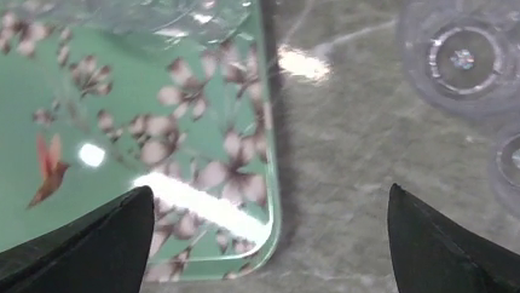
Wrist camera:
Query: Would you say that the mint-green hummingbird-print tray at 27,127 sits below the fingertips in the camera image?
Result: No.
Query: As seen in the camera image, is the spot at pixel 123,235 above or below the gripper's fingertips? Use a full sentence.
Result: In the camera image, the spot at pixel 123,235 is below the gripper's fingertips.
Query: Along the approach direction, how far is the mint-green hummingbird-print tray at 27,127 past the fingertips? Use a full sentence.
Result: Moving straight along its axis, the tool tip reaches the level of the mint-green hummingbird-print tray at 27,127 after 19 cm.
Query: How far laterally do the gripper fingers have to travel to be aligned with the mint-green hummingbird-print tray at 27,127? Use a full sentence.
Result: To line the gripper up with the mint-green hummingbird-print tray at 27,127, it needs to move 22 cm to the left.
